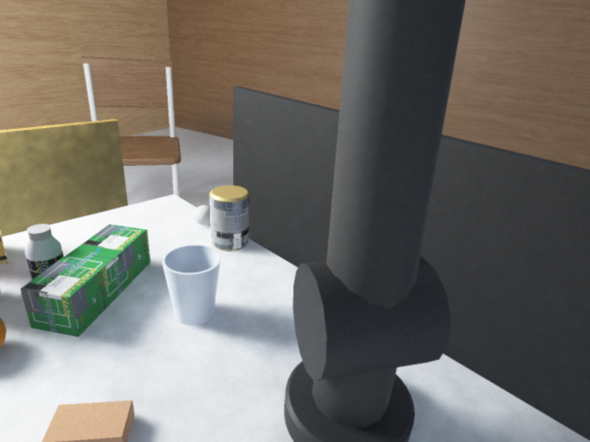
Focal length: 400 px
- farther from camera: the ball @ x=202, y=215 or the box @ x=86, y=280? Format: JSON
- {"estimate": "ball"}
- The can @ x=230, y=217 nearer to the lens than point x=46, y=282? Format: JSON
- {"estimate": false}
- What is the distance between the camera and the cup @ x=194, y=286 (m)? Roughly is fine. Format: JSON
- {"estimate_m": 0.54}
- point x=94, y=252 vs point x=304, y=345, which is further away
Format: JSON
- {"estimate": "point x=94, y=252"}
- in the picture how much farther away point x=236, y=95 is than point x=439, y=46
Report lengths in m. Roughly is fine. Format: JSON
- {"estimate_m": 0.75}
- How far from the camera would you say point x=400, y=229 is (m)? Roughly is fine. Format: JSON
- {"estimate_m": 0.32}
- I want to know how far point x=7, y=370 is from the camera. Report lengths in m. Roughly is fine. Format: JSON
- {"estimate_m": 0.48}
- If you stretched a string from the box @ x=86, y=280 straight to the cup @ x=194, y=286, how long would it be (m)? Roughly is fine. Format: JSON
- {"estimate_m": 0.15}
